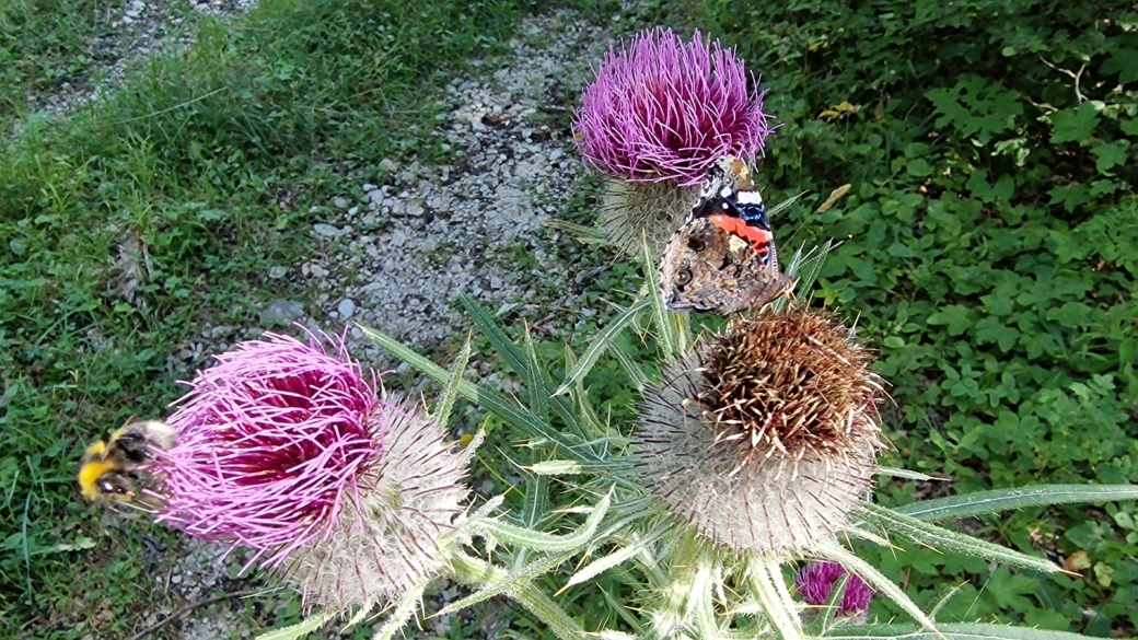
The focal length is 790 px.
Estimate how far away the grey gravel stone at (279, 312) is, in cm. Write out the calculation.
Endpoints: (261, 311), (304, 313)
Real size ≈ 2.5 cm
Apparent size = √((304 − 261)² + (313 − 311)²) = 43 px
Depth = focal length × real size / apparent size = 790 × 2.5 / 43 = 45.9 cm
